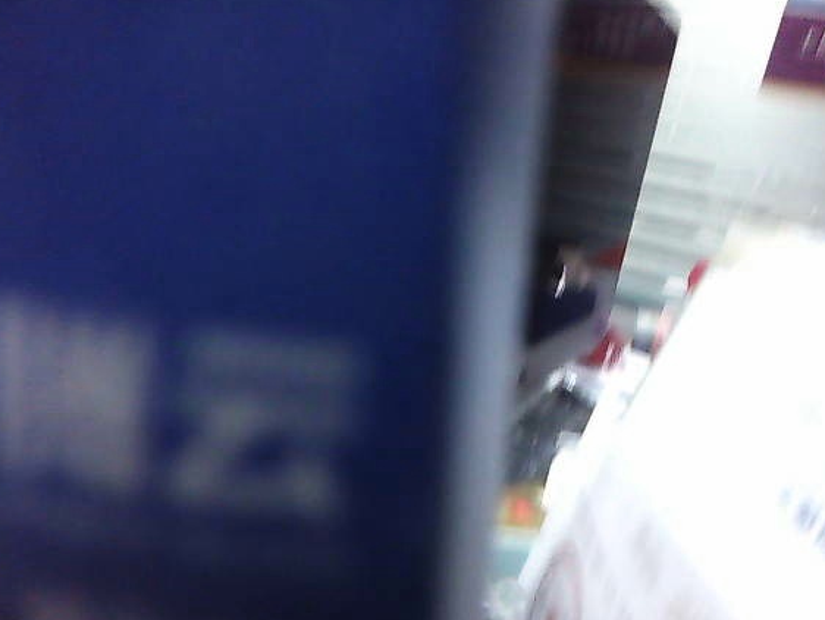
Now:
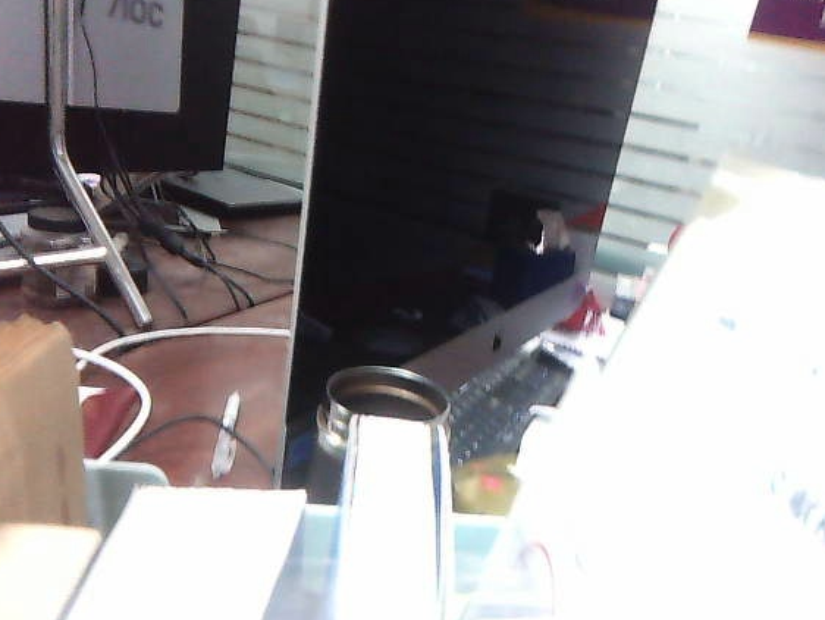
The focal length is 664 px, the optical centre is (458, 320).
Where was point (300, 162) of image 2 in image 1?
hidden
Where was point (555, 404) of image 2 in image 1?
[580, 436]
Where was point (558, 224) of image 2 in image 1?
[579, 260]
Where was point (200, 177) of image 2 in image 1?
hidden
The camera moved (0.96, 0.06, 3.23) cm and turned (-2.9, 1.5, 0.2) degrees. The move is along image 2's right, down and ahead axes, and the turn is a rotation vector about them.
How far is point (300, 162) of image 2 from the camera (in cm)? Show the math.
In image 1: hidden, so can't triangulate
Estimated depth ≈ 181.9 cm
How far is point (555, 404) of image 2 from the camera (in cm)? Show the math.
In image 1: (580, 436)
Lens distortion: small
With the camera's turn undone = (580, 436) rotated by (2.9, -1.5, -0.2) degrees = (562, 401)
Parallax in x = 562 - 555 = 7 px, too small to triangulate
Estimated depth ≈ 72.2 cm
